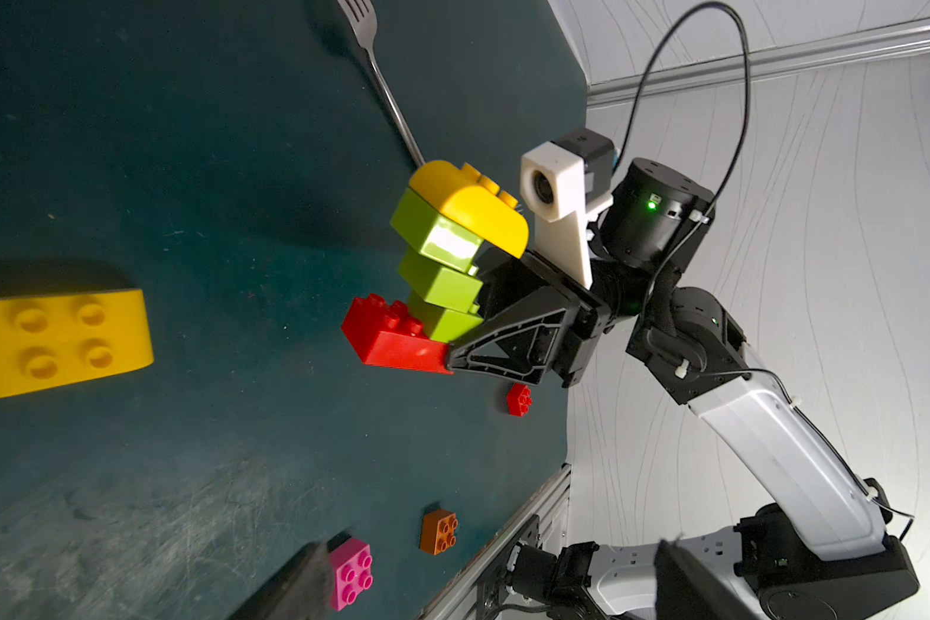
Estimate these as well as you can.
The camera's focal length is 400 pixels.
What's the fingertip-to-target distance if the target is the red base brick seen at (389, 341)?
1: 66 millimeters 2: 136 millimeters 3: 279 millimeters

2

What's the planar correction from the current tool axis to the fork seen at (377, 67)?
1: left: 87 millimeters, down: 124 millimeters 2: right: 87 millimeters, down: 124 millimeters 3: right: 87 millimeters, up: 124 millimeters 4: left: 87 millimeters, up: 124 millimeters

4

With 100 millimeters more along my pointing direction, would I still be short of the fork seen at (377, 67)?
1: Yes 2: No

1

